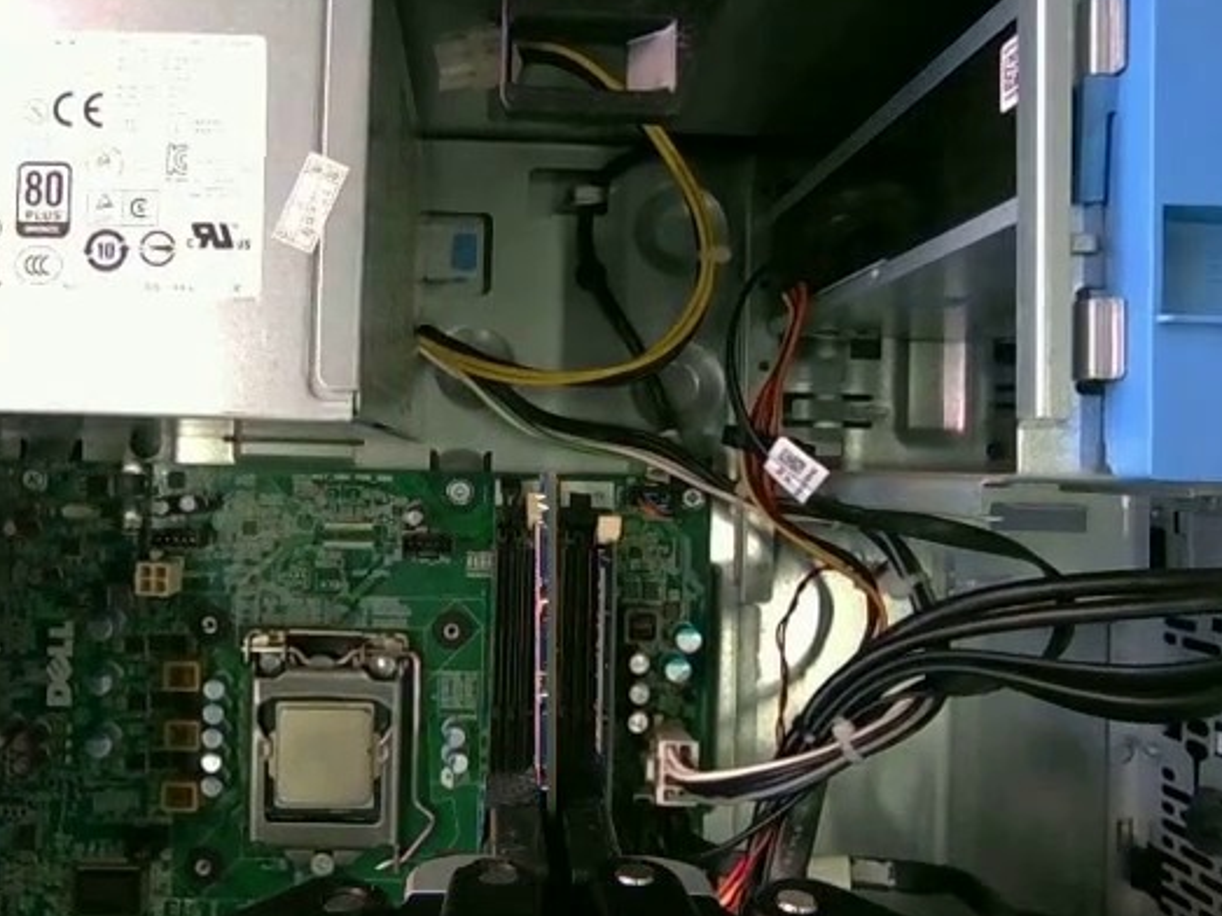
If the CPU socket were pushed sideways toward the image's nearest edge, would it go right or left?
left

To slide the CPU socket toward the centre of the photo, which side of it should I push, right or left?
left

